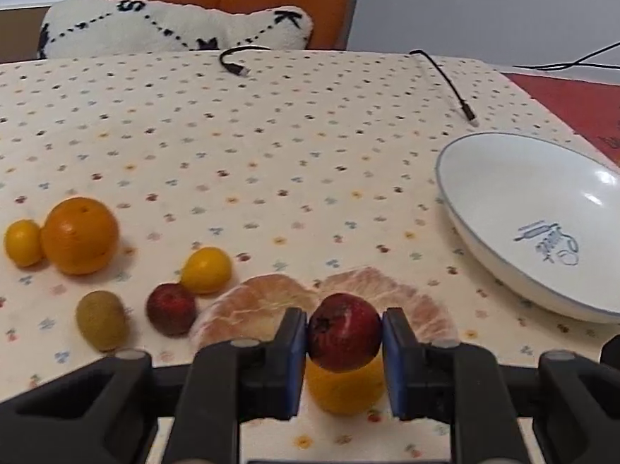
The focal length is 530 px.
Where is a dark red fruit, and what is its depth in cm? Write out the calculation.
Location: (343, 337)
Edges: (344, 293), (344, 371)
Size in the image = 371 - 293 = 78 px
Real size: about 2.3 cm
Depth = focal length * real size / size in the image = 530 * 2.3 / 78 = 15.6 cm
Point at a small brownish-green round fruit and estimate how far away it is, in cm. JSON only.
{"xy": [99, 315], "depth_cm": 21.7}
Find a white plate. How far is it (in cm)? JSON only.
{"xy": [551, 219], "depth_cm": 39.3}
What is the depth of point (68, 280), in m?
0.25
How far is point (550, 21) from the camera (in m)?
1.16
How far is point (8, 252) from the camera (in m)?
0.24
